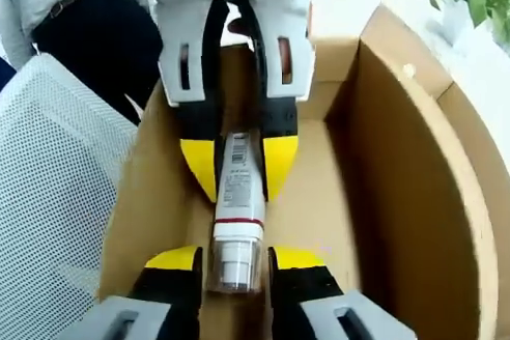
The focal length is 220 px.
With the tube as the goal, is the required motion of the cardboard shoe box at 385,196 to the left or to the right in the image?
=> left
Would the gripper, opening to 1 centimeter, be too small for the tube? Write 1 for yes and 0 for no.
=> 1
